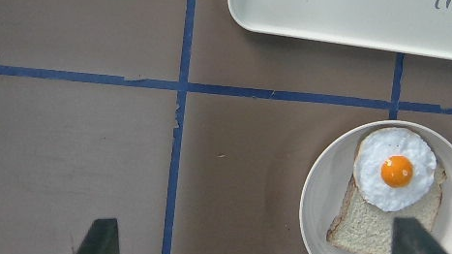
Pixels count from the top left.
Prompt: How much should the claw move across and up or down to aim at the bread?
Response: Shift it 14.6 centimeters right and 16.0 centimeters down.

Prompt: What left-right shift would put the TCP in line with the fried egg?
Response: Probably 17.6 centimeters right.

